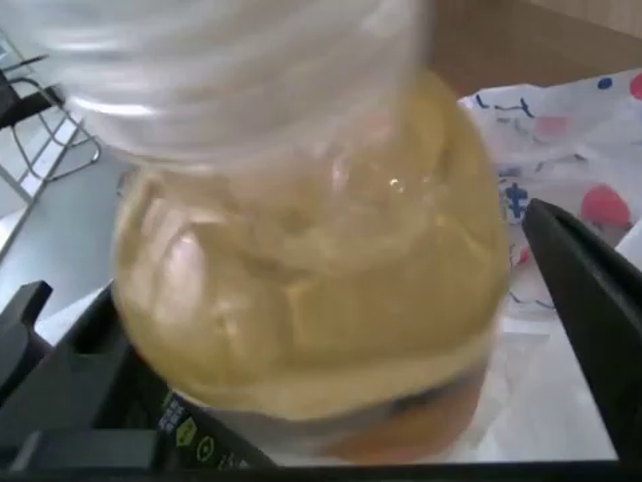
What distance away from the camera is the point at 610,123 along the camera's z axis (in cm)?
19.8

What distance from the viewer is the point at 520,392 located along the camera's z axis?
179 mm

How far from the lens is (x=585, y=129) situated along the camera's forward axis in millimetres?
204

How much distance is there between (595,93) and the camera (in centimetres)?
19.9

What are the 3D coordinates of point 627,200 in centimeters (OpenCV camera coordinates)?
(14.8, -2.0, 20.6)

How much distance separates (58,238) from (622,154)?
2.16 m

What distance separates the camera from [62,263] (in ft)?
5.78

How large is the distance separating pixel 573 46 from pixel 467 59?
3.97 inches

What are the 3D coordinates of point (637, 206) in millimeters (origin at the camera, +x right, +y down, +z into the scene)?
(149, -16, 202)

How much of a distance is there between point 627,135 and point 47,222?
2.37 m

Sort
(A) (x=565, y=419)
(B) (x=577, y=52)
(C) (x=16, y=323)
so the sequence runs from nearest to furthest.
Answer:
(C) (x=16, y=323), (A) (x=565, y=419), (B) (x=577, y=52)

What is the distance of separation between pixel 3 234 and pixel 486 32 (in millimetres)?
2350

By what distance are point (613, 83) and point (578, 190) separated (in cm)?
5.6

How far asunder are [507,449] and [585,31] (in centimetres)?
42.6

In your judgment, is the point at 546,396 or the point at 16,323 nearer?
the point at 16,323

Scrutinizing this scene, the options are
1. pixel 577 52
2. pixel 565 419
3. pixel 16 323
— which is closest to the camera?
pixel 16 323

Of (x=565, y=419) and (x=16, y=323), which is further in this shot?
(x=565, y=419)

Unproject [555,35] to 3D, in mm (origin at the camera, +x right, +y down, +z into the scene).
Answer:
(242, -211, 442)

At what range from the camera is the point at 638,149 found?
0.632 ft

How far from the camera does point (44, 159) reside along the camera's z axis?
259.7 cm

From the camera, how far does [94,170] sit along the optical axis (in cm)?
236.4

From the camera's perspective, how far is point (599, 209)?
0.733 feet
